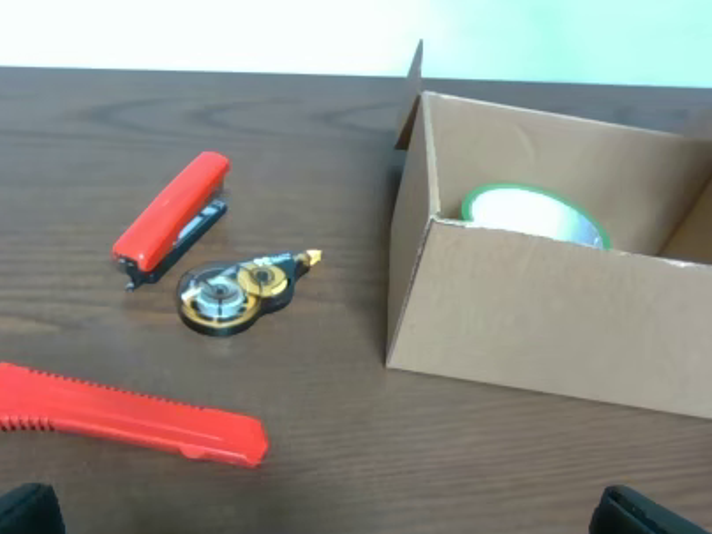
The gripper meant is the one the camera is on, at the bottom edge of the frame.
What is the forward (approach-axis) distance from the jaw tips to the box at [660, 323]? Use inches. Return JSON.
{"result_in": 6.4}

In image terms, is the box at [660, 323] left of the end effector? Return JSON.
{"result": false}

